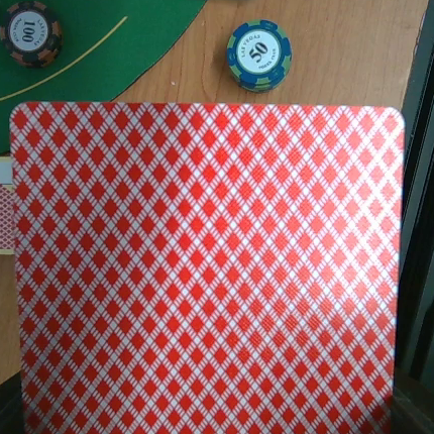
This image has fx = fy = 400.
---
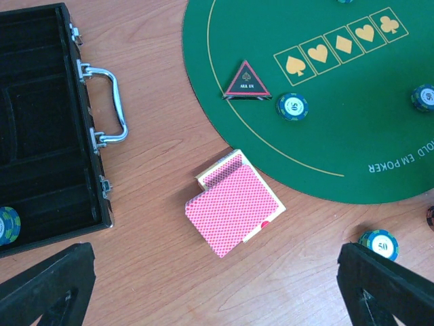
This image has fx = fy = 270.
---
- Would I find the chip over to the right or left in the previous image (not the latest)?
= left
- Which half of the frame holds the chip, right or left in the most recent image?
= right
